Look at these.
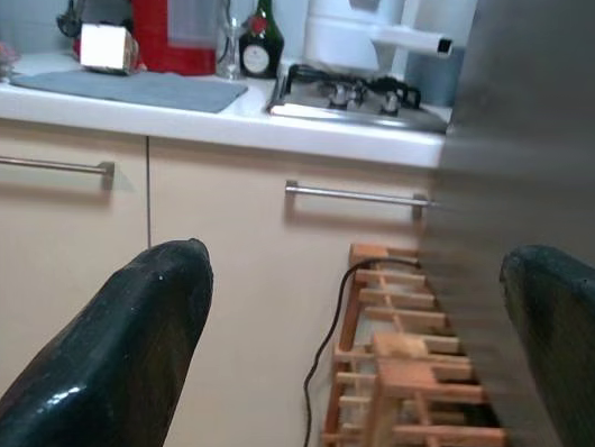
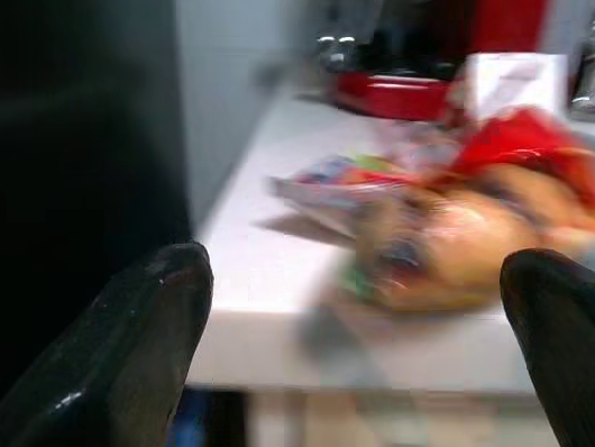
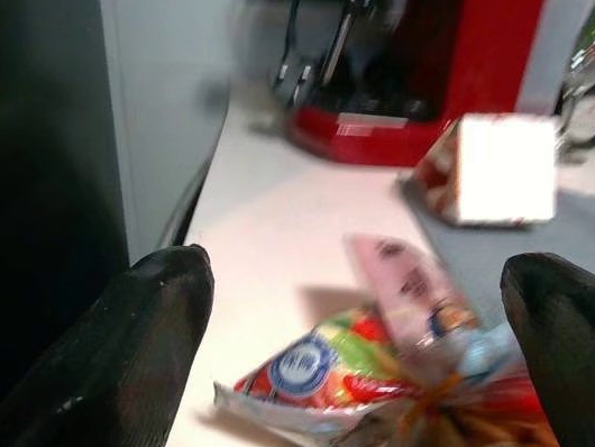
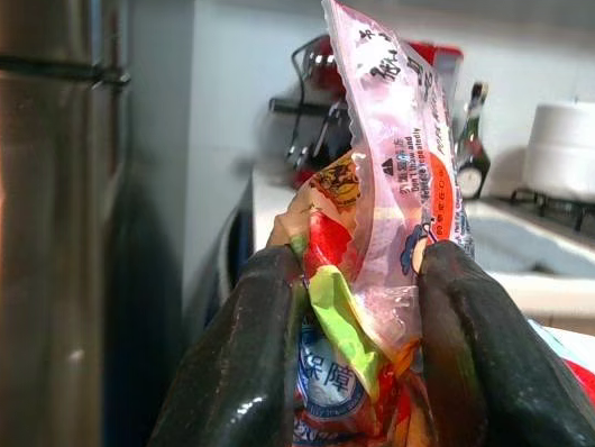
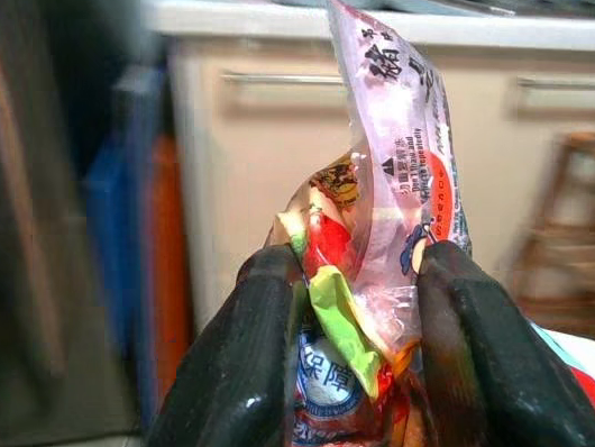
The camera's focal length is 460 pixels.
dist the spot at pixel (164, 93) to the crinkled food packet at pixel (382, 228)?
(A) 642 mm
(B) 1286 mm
(A) 642 mm
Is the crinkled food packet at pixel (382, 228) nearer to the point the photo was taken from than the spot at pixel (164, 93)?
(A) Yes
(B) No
(A) Yes
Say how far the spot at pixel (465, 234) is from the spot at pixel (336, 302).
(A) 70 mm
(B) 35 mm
(B) 35 mm
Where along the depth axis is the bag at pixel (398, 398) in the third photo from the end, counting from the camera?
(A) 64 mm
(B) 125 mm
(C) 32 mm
(B) 125 mm
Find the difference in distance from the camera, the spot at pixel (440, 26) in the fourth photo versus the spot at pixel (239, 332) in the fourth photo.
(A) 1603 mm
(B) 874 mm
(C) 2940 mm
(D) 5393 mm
(B) 874 mm
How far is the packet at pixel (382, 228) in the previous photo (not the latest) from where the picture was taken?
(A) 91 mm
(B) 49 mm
(A) 91 mm
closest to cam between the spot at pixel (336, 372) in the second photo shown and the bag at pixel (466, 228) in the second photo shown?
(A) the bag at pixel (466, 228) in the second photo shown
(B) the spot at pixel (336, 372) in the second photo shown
(A) the bag at pixel (466, 228) in the second photo shown
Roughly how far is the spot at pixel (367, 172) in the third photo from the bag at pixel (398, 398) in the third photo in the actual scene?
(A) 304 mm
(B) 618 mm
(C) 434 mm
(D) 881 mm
(A) 304 mm
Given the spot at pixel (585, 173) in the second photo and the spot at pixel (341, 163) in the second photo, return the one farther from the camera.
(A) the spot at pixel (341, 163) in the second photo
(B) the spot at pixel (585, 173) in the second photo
(A) the spot at pixel (341, 163) in the second photo
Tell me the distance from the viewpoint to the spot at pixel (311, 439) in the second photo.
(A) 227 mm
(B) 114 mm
(A) 227 mm
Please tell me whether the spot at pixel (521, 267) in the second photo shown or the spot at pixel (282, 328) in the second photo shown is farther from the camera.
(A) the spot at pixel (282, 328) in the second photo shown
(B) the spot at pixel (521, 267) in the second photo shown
(A) the spot at pixel (282, 328) in the second photo shown
